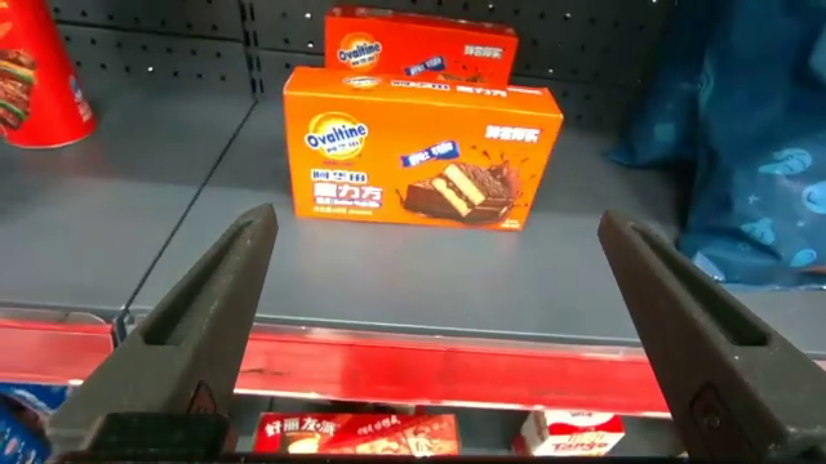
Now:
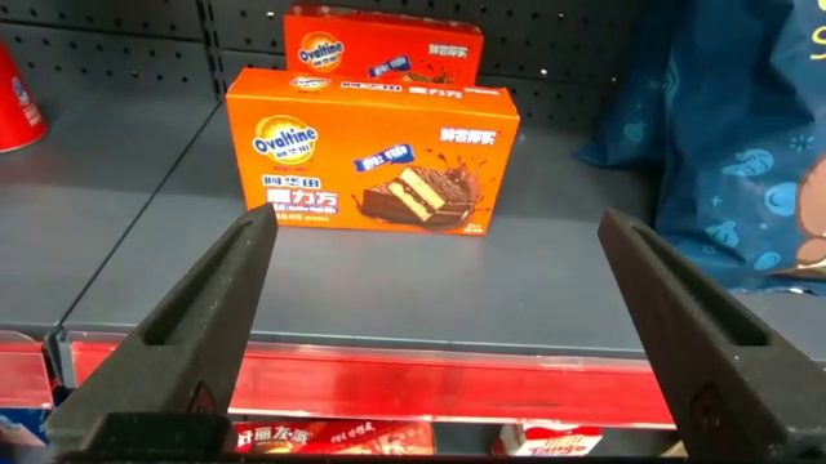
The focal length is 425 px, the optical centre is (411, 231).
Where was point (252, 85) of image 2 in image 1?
[306, 83]
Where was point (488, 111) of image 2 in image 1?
[532, 110]
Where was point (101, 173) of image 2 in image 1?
[150, 167]
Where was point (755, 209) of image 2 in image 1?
[792, 207]
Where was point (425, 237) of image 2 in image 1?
[463, 232]
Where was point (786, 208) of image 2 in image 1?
[823, 206]
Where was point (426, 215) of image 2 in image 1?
[466, 211]
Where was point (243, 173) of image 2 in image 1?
[293, 167]
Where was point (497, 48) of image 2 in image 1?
[528, 50]
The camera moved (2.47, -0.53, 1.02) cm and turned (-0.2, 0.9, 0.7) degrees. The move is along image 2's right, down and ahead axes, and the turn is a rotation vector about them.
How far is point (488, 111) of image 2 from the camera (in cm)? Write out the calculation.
In image 1: (532, 110)
Lens distortion: small
Corrected for the turn = (532, 110) rotated by (0.2, -0.9, -0.7) degrees = (523, 107)
Parallax in x = 523 − 488 = 35 px
Pixels from centre = 523 − 411 = 112 px
Depth = (focal length × move right − pixels from centre × move ahead) / parallax = (425 × 2.47 − 112 × 1.02) / 35 = (1049.75 − 114.24) / 35 = 935.51 / 35 = 26.7 cm
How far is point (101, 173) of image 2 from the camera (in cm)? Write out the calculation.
In image 1: (150, 167)
Lens distortion: small
Corrected for the turn = (150, 167) rotated by (0.2, -0.9, -0.7) degrees = (140, 168)
Parallax in x = 140 − 101 = 39 px
Pixels from centre = 140 − 411 = -271 px
Depth = (focal length × move right − pixels from centre × move ahead) / parallax = (425 × 2.47 − (-271) × 1.02) / 39 = (1049.75 − (-276.42)) / 39 = 1326.17 / 39 = 34.0 cm
